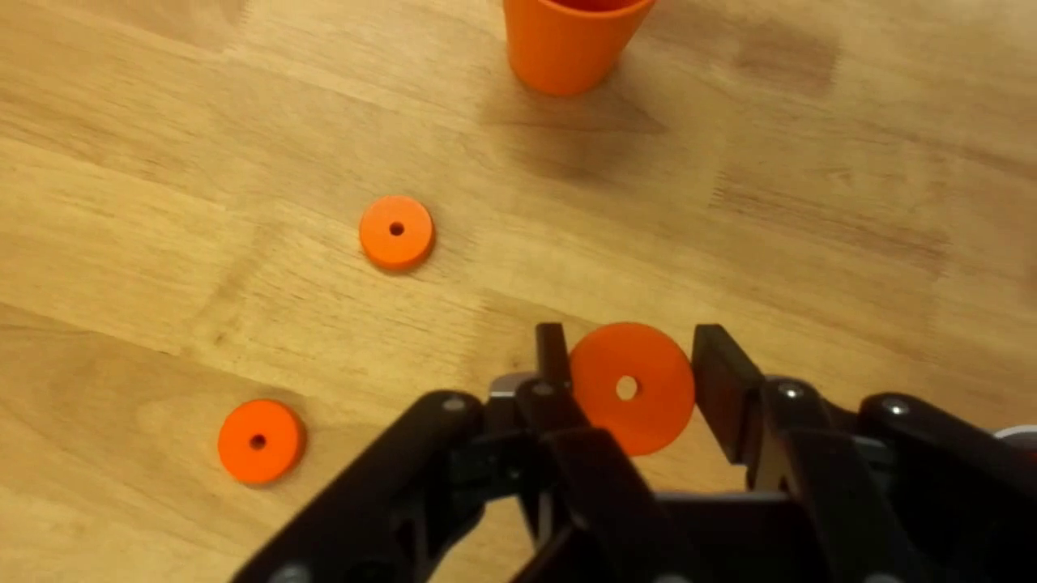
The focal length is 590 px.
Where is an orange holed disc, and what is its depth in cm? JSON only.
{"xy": [660, 389], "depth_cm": 15.9}
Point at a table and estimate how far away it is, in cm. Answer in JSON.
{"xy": [810, 268], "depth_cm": 31.5}
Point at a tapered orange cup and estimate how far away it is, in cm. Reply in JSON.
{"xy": [567, 48], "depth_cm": 26.5}
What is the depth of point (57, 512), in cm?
26.4
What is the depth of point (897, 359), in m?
0.31
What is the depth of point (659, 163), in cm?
31.9
